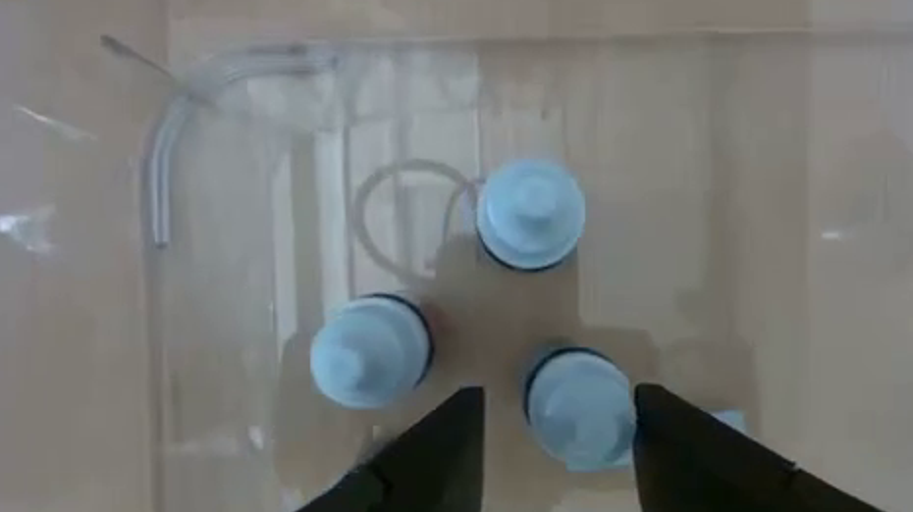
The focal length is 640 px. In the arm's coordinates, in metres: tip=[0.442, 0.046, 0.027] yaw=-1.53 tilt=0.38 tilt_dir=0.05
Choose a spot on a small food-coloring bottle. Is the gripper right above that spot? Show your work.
Small food-coloring bottle: at (580, 407)
Going straight down, the gripper lands at: (563, 410)
Offset right in the picture: about 0.002 m
Offset up in the picture: about 0.002 m
Picture right, in the arm's axes = (cos(yaw), sin(yaw)) = (cos(-1.53), sin(-1.53)) = (0.041, -0.999)
Picture up, in the arm's axes = (-sin(yaw), cos(yaw)) = (0.999, 0.041)
Move = offset right * picture right + offset up * picture up = 0.002 * (0.041, -0.999) + 0.002 * (0.999, 0.041) = (0.002, -0.002) m
Target = tip + move = (0.442, 0.046) + (0.002, -0.002) = (0.444, 0.044) m
Length of the move = sqrt(0.002^2 + (-0.002)^2) = 0.003 m
Lined up (within 0.02 m)? 0.003 < 0.02, so yes
